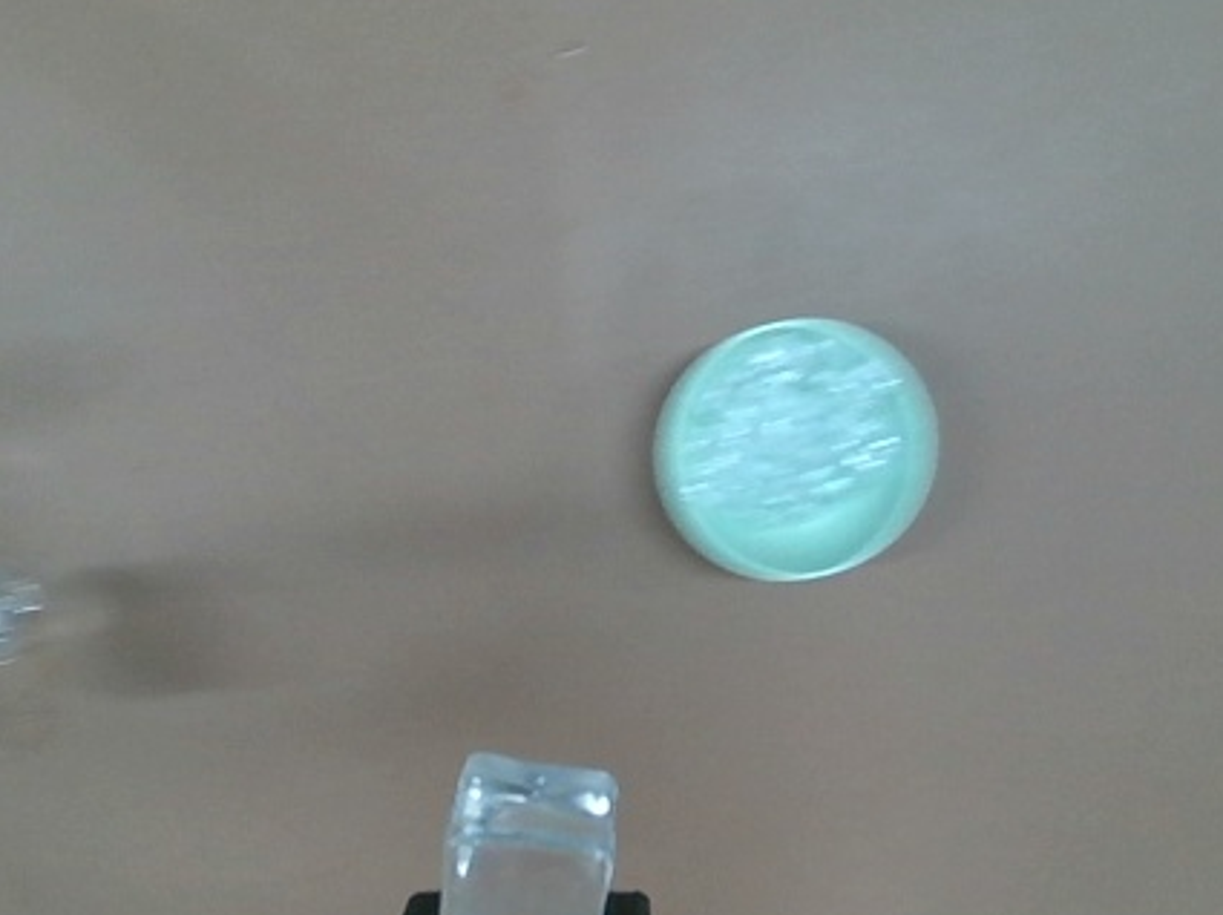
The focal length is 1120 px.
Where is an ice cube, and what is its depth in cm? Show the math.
Pixel: (525, 881)
Edges: (443, 880), (606, 897)
Apparent size = sqrt((606 - 443)^2 + (897 - 880)^2) = 164 px
Real size ≈ 2.1 cm
Depth = focal length * real size / apparent size = 1120 * 2.1 / 164 = 14.3 cm
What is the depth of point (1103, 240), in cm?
59.3
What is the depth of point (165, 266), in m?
0.624
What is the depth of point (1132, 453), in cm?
61.4
